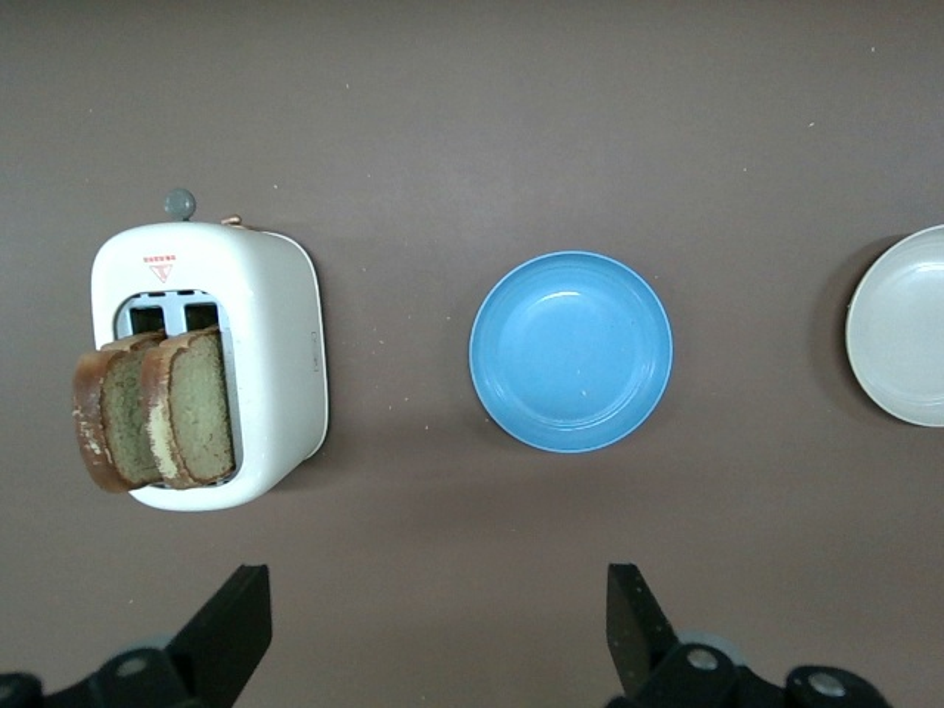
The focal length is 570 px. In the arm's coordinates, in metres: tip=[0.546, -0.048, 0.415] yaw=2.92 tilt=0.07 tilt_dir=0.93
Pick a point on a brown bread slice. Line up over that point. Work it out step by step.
Brown bread slice: at (106, 382)
Spot straight below the gripper: (478, 361)
Offset right in the image ≈ -0.232 m
Offset up in the image ≈ 0.024 m, after correcting for the viewing angle (in raw pixels, the point is below the landing spot)
Image right, in the arm's axes = (cos(yaw), sin(yaw)) = (cos(2.92), sin(2.92)) = (-0.976, 0.220)
Image up, in the arm's axes = (-sin(yaw), cos(yaw)) = (-0.220, -0.976)
Move = offset right × image right + offset up × image up = -0.232 × (-0.976, 0.220) + 0.024 × (-0.220, -0.976) = (0.221, -0.074) m
New position = tip + move = (0.546, -0.048) + (0.221, -0.074) = (0.767, -0.122) m
Length of the move = √(0.221² + (-0.074)²) = 0.233 m
Lined up to begin with (within 0.02 m)? 0.233 ≥ 0.02, so no
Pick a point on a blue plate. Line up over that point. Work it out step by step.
Blue plate: at (571, 335)
Spot straight below the gripper: (478, 361)
Offset right in the image ≈ 0.093 m
Offset up in the image ≈ 0.023 m
Image right, in the arm's axes = (cos(yaw), sin(yaw)) = (cos(2.92), sin(2.92)) = (-0.976, 0.220)
Image up, in the arm's axes = (-sin(yaw), cos(yaw)) = (-0.220, -0.976)
Move = offset right × image right + offset up × image up = 0.093 × (-0.976, 0.220) + 0.023 × (-0.220, -0.976) = (-0.096, -0.002) m
New position = tip + move = (0.546, -0.048) + (-0.096, -0.002) = (0.450, -0.050) m
Length of the move = √((-0.096)² + (-0.002)²) = 0.096 m
Lined up to begin with (within 0.02 m)? 0.096 ≥ 0.02, so no
